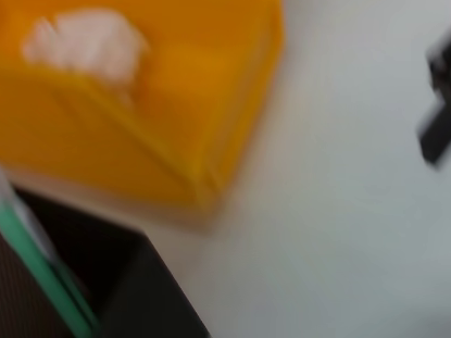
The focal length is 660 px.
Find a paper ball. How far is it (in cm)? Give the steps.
Position in the image: (87, 47)
Edge pixels: (36, 24), (141, 57)
Apparent size = √((141 − 36)² + (57 − 24)²) = 110 px
Actual size ≈ 6.2 cm
Distance from the camera = focal length × actual size ÷ apparent size = 660 × 6.2 ÷ 110 = 37.2 cm
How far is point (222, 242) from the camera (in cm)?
36.7
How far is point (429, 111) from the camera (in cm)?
38.8
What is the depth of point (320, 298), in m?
0.34
